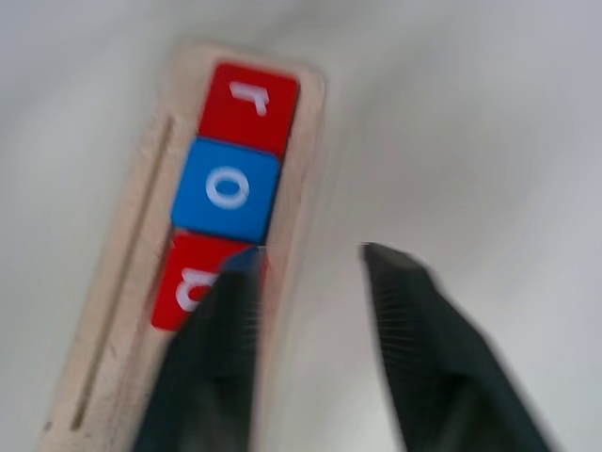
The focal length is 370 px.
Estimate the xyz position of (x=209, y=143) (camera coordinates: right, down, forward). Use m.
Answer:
(-0.030, -0.029, 0.129)

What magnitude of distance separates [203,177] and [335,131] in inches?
2.25

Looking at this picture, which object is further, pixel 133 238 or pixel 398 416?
pixel 133 238

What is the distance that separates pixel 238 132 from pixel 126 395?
97 mm

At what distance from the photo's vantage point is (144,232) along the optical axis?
133 mm

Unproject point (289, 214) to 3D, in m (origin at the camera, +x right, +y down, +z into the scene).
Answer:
(-0.003, -0.004, 0.135)

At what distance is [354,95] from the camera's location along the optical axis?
156mm

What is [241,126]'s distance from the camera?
0.438ft

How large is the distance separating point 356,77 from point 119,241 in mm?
115

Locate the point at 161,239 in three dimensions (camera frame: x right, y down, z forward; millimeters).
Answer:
(-48, 5, 133)

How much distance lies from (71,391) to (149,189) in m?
0.07

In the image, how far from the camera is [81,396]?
12.0 cm

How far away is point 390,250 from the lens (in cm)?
9.6

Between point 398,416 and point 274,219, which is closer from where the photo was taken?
point 398,416

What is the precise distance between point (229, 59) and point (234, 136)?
0.04 m

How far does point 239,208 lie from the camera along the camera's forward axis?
126 mm

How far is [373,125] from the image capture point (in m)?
0.15

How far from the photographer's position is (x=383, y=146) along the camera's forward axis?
15.3 centimetres

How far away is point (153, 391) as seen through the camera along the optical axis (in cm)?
6.1

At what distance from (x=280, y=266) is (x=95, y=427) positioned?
79mm
